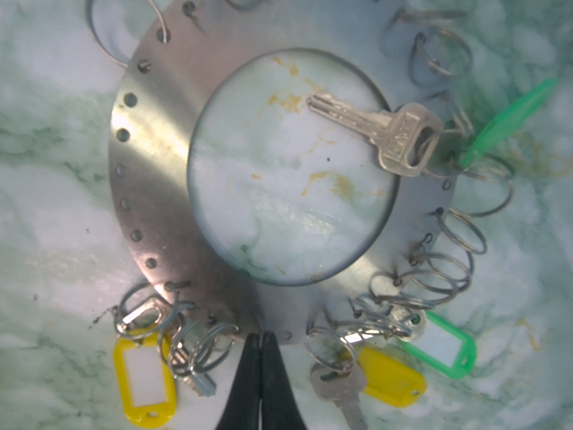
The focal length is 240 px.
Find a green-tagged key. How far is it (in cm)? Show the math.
Position in the image: (444, 347)
Opposite edges: (430, 365), (454, 327)
Span in pixels = √((454 - 430)² + (365 - 327)²) = 45 px
Actual span ≈ 2.2 cm
Depth = focal length × actual span / span in pixels = 240 × 2.2 / 45 = 11.7 cm
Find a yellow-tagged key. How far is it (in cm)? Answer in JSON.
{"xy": [148, 415], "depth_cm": 10.8}
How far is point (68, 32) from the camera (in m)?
0.08
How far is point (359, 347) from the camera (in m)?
0.12
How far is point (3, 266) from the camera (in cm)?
9.0
